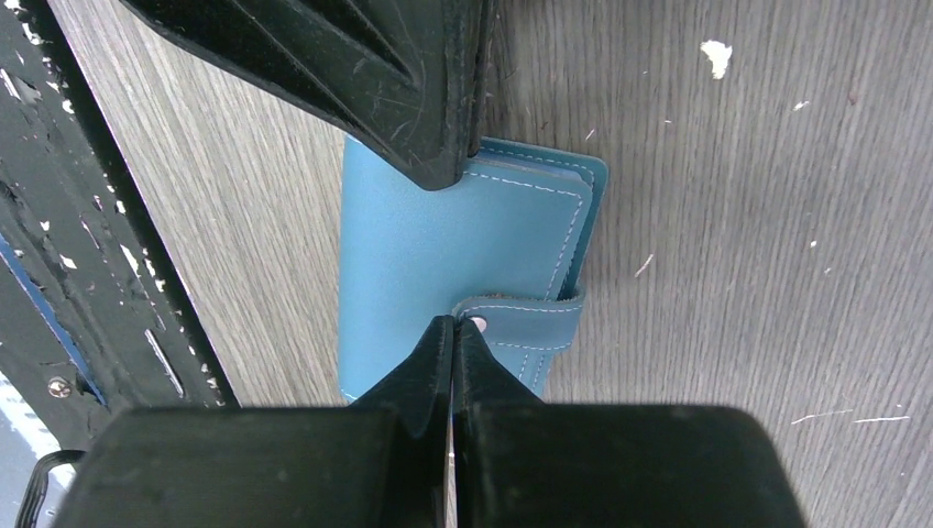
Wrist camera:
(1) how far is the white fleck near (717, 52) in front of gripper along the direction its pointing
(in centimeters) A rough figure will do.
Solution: 4 centimeters
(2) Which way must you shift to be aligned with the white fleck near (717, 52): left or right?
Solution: right
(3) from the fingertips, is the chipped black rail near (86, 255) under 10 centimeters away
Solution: no
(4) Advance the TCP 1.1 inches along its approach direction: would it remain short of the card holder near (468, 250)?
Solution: no
